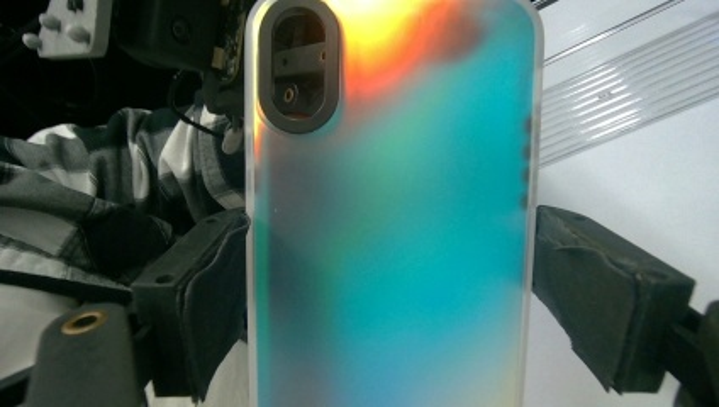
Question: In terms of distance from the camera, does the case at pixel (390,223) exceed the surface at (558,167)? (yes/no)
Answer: no

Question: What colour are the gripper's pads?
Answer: Dark grey or black

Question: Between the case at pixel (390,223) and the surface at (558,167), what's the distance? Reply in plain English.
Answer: Roughly 204 mm in a straight line.

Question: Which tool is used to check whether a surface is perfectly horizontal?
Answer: A spirit level

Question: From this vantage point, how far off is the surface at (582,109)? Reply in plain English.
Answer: Roughly 272 mm.

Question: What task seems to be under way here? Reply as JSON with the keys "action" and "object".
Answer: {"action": "gripping", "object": "phone case"}

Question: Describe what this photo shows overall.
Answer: A shiny, multicoloured phone case is held upright between two dark gripper pads. Checked black, white and grey fabric is visible on the left, along with some dark equipment. On the right is a pale surface with a clear, ridged strip across it.

